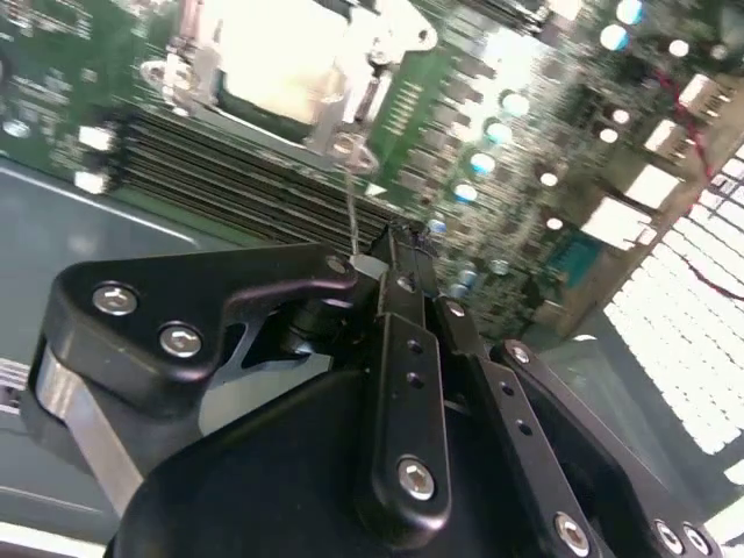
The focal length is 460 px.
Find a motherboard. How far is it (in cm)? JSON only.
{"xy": [549, 133], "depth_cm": 19.6}
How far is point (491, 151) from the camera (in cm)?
20.1
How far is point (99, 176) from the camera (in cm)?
19.5
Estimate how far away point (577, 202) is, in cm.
20.1
